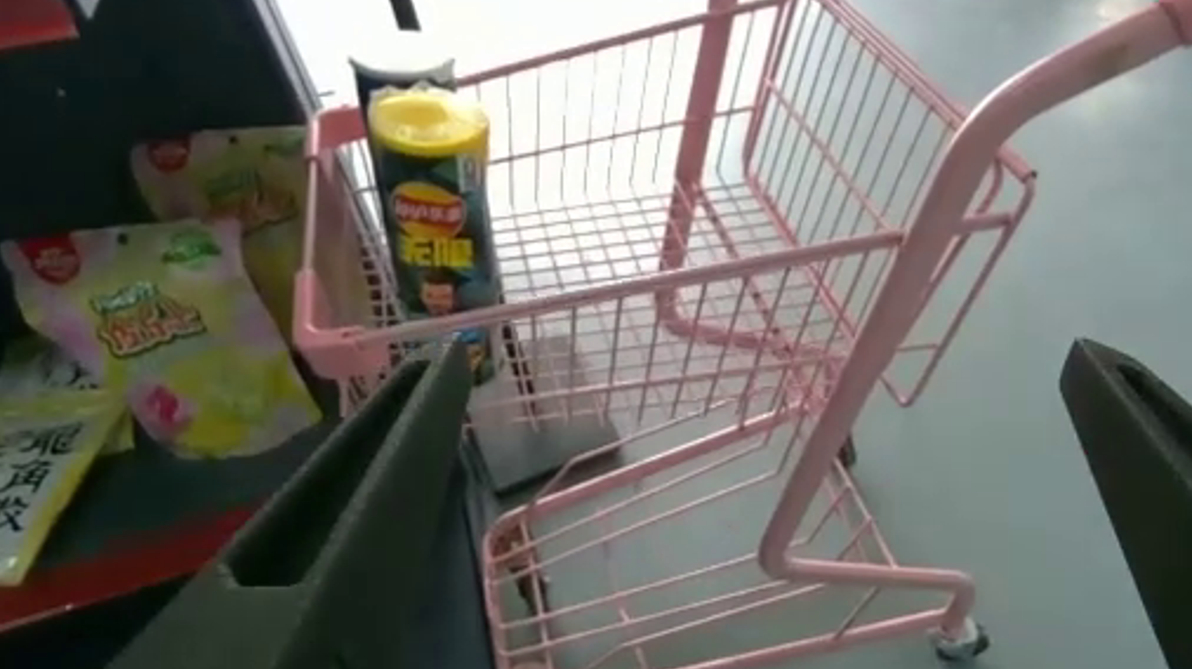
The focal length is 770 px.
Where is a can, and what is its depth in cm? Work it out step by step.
Position in the image: (427, 126)
Endpoints: (383, 206), (484, 195)
Span in the image = √((484 − 383)² + (206 − 195)²) = 102 px
Real span ≈ 6.2 cm
Distance = focal length × real span / span in the image = 770 × 6.2 / 102 = 46.8 cm
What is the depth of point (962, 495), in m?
1.285
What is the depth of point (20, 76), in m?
0.610
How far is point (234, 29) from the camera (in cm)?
63.6
